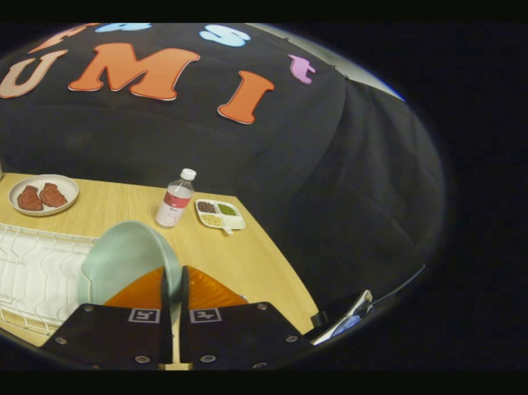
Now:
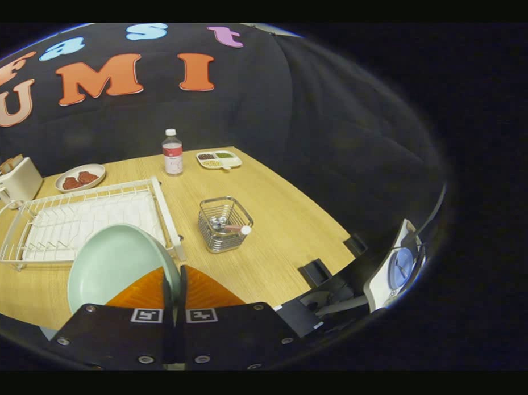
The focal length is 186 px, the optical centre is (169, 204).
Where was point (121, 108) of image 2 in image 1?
[136, 115]
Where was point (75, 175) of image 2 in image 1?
[39, 186]
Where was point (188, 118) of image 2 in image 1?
[203, 150]
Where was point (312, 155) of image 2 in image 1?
[309, 226]
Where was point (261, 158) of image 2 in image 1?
[255, 215]
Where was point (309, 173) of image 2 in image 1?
[298, 243]
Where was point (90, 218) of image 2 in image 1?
[40, 269]
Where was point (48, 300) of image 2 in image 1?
out of view
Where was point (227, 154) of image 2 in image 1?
[230, 208]
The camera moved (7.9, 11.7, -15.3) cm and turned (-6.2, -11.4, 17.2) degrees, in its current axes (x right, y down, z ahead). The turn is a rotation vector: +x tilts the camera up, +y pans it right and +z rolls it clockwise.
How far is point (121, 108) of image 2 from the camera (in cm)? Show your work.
In image 1: (136, 115)
Lens distortion: too large to triangulate
Depth by eye ≈ 64.5 cm
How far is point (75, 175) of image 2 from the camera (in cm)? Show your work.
In image 1: (39, 186)
Lens distortion: too large to triangulate
Depth by eye ≈ 67.4 cm
